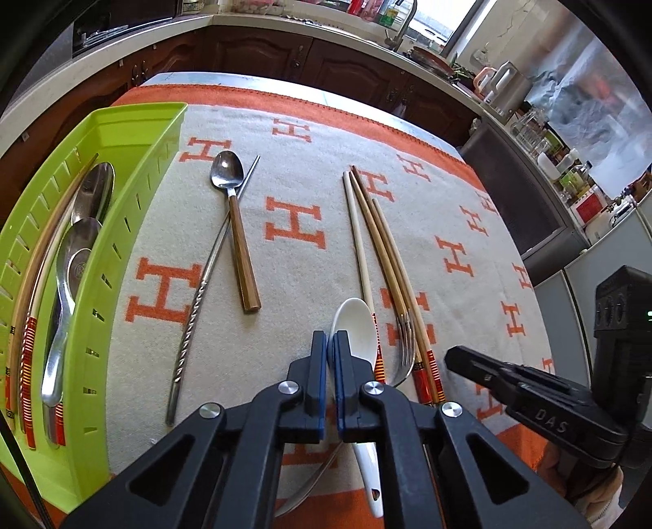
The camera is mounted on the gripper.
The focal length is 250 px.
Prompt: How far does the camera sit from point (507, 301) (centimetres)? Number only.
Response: 25.0

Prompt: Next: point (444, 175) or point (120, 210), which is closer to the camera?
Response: point (120, 210)

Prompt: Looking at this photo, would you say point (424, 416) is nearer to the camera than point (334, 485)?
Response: yep

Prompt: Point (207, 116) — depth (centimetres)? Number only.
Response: 23.0

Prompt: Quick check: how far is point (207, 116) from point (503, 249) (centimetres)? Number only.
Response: 44.4

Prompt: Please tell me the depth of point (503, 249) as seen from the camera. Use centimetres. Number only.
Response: 31.0

